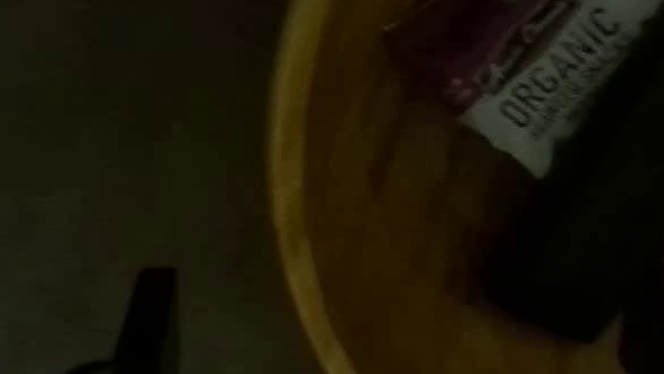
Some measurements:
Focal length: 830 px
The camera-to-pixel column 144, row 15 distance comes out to 35.2 cm.
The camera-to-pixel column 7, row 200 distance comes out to 34.6 cm.
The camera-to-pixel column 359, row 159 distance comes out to 33.6 cm.
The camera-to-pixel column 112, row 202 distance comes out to 35.2 cm.
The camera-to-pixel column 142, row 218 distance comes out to 35.3 cm.
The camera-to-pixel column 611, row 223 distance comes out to 33.0 cm.
